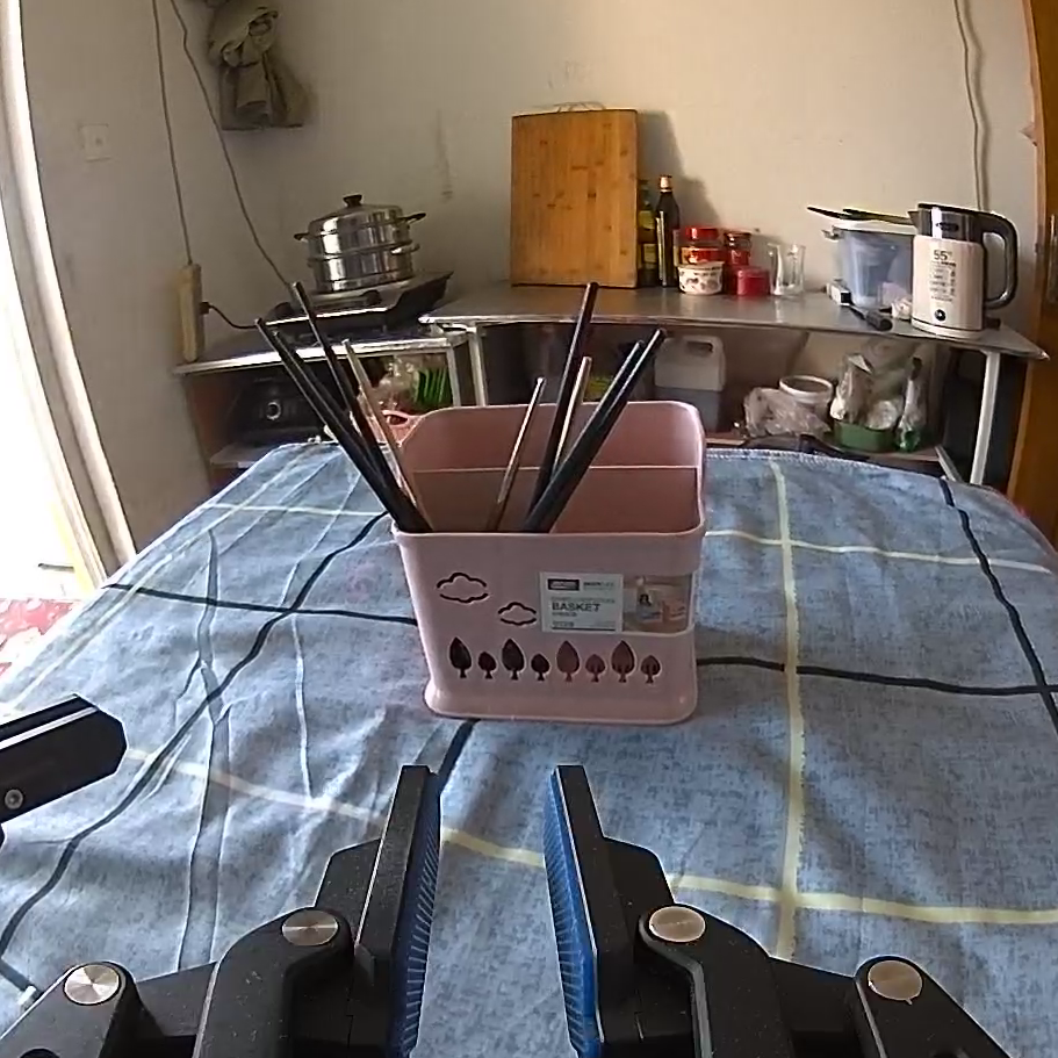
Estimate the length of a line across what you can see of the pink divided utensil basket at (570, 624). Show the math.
Physical size ≈ 13.9 cm
Edge pixels: (403, 563), (699, 563)
Apparent size = 699 - 403 = 296 px
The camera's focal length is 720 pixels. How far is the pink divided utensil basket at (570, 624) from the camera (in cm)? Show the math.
Distance = focal length × physical size / apparent size = 720 × 13.9 / 296 = 33.8 cm
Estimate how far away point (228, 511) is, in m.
0.659
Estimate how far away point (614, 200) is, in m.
1.408
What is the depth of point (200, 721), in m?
0.394
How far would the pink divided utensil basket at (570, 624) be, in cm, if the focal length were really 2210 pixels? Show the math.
Distance = focal length × physical size / apparent size = 2210 × 13.9 / 296 = 103.8 cm
